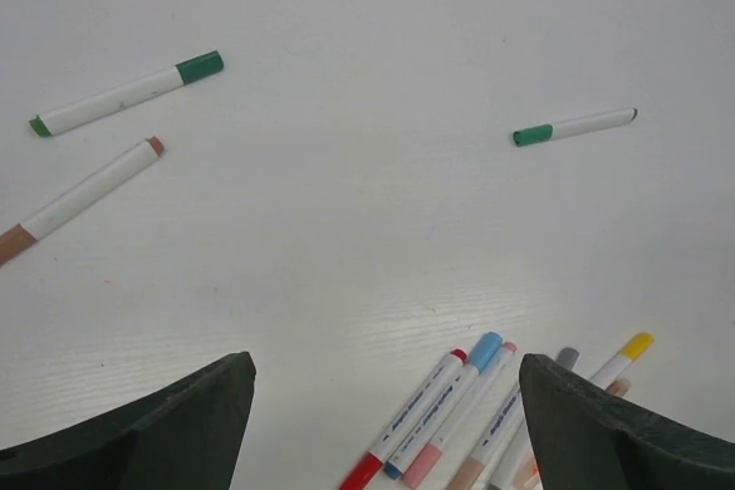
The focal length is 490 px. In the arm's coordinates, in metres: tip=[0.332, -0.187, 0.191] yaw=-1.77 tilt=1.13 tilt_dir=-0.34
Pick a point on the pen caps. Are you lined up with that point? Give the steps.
Pen caps: at (486, 344)
Where the gripper would land, going straight down: (322, 394)
Gap right in the image ~ 0.113 m
Gap up in the image ~ 0.035 m
Image right, in the arm's axes = (cos(yaw), sin(yaw)) = (cos(-1.77), sin(-1.77)) = (-0.198, -0.980)
Image up, in the arm's axes = (-sin(yaw), cos(yaw)) = (0.980, -0.198)
Move = gap right * image right + gap up * image up = 0.113 * (-0.198, -0.980) + 0.035 * (0.980, -0.198) = (0.012, -0.118) m
Goal = tip + move = (0.332, -0.187) + (0.012, -0.118) = (0.344, -0.305) m
Distance to move = sqrt(0.012**2 + (-0.118)**2) = 0.119 m
Lined up (within 0.02 m)? 0.119 >= 0.02, so no
